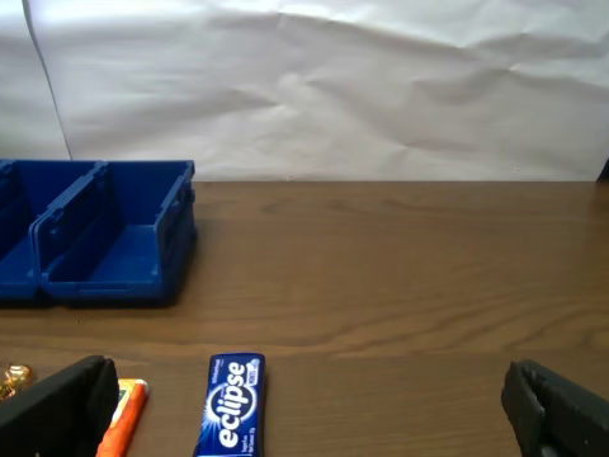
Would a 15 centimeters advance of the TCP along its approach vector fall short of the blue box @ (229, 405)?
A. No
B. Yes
A.
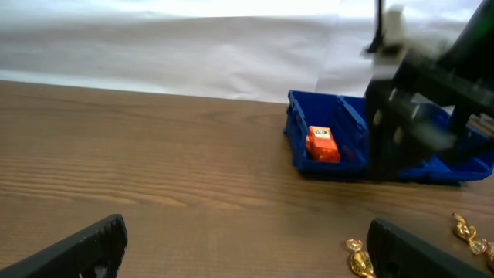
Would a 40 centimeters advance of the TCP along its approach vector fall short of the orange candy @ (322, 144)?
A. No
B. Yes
A.
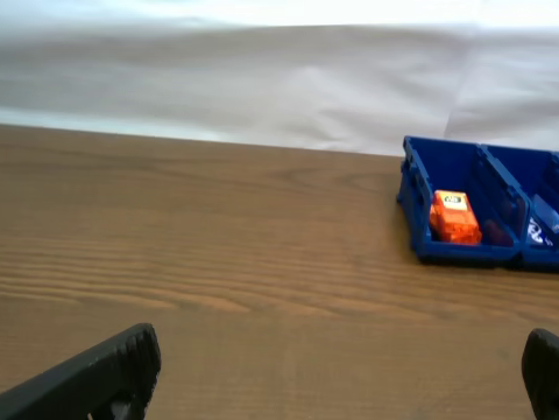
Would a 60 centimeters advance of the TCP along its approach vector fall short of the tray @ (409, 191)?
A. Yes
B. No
B.
